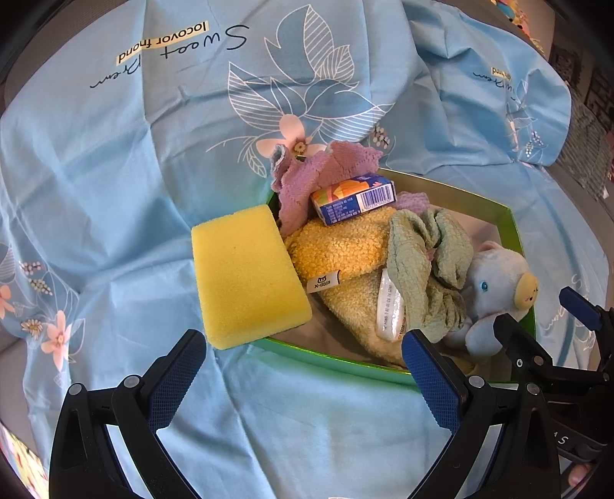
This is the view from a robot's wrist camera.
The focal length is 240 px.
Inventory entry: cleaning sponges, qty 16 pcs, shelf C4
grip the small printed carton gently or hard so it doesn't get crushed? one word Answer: Gently
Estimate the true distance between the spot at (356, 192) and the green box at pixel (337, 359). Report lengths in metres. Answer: 0.137 meters.
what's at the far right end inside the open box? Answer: A light blue stuffed animal
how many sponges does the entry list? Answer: The entry lists 16 pcs.
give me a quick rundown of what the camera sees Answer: An open box with a green rim sits on light blue floral fabric, holding bunched cloths, a small printed carton and a soft toy. A yellow sponge rests against the box's left side. Black gripper jaws show at the bottom, with more black gripper parts at the right edge.
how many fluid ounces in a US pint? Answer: 16 US fluid ounces
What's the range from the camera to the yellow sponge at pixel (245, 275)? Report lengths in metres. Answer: 0.139 meters.
